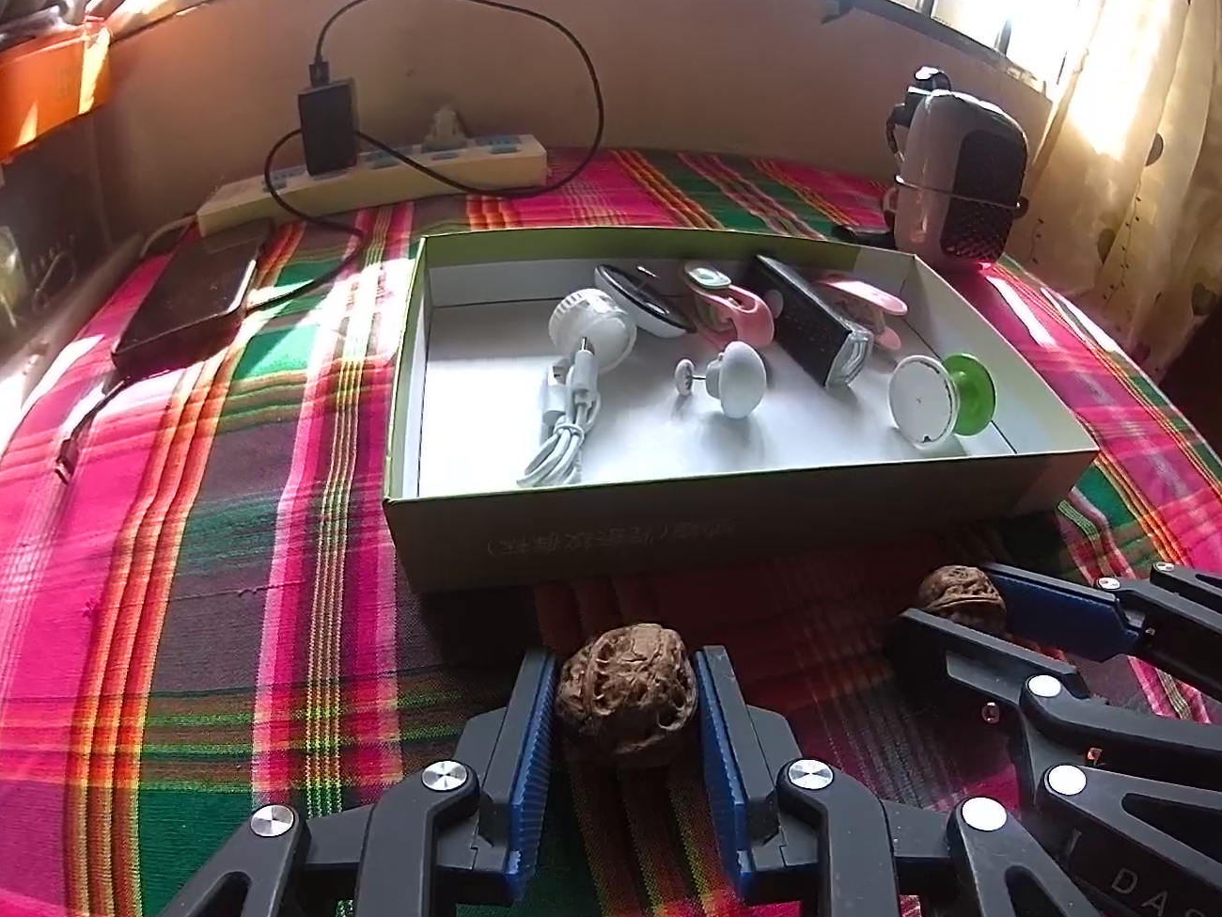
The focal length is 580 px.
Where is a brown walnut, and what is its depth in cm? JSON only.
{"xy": [625, 705], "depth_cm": 10.2}
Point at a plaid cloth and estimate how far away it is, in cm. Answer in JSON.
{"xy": [199, 538], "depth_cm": 14.7}
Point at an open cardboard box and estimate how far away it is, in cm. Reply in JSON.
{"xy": [718, 518], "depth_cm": 14.1}
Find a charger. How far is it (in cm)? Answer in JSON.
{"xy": [329, 129], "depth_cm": 29.6}
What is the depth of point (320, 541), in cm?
15.2
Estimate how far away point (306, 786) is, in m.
0.108
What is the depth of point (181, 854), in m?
0.089
